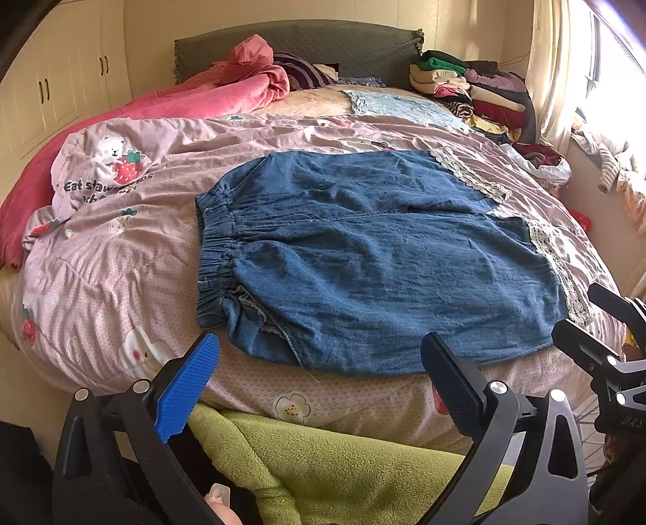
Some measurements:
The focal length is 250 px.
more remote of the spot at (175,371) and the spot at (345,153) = spot at (345,153)
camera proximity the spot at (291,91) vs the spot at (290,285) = spot at (290,285)
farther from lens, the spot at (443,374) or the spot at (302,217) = spot at (302,217)
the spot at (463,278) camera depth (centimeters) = 23.2
